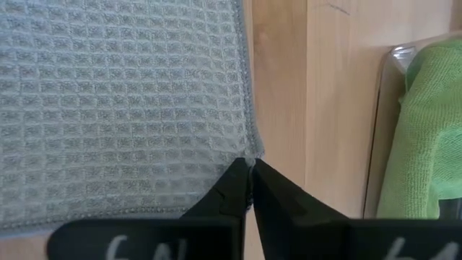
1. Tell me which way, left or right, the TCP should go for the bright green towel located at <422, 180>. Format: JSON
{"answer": "right"}
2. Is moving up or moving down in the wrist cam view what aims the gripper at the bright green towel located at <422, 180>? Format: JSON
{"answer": "down"}
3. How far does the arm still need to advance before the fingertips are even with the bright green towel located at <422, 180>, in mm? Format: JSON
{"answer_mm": 78}
